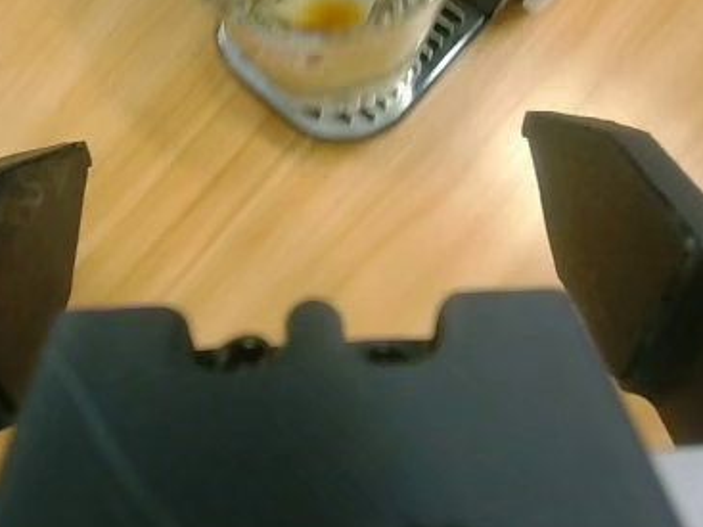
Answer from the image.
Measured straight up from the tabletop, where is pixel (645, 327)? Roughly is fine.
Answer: Approximately 14cm.
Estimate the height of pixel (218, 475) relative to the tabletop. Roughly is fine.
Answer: Approximately 18cm.
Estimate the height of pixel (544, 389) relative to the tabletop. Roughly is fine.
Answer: Approximately 17cm.
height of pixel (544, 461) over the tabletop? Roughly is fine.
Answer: Approximately 18cm.
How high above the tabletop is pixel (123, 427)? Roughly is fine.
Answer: Approximately 18cm.
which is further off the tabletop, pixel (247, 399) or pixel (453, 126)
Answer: Pixel (247, 399).
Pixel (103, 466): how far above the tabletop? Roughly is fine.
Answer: Approximately 18cm.
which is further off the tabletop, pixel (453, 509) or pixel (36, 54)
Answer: Pixel (453, 509).
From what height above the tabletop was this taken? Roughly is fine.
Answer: Approximately 22cm.
